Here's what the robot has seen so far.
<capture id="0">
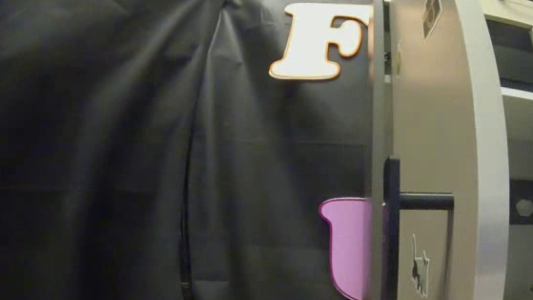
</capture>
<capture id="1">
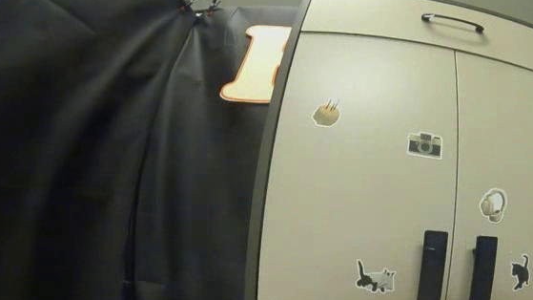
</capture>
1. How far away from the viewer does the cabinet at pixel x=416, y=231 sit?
32.9 cm.
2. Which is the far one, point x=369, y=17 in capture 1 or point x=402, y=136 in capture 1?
Point x=369, y=17 in capture 1.
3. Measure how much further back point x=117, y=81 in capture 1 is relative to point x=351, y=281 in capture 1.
35.3 cm.
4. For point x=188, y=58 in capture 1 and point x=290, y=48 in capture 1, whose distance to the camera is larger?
Point x=188, y=58 in capture 1.
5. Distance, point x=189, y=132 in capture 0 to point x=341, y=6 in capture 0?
57.7 cm.
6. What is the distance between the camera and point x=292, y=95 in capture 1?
43.1 cm.
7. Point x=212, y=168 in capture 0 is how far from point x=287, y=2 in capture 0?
61.0 cm.
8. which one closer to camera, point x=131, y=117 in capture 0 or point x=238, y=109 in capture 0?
Point x=131, y=117 in capture 0.
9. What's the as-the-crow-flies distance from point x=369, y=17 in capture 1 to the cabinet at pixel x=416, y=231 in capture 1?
40.1 cm.
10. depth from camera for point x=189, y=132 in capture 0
71.7 cm.
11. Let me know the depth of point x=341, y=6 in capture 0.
80.1 cm.
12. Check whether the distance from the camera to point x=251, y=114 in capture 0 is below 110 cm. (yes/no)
Yes.
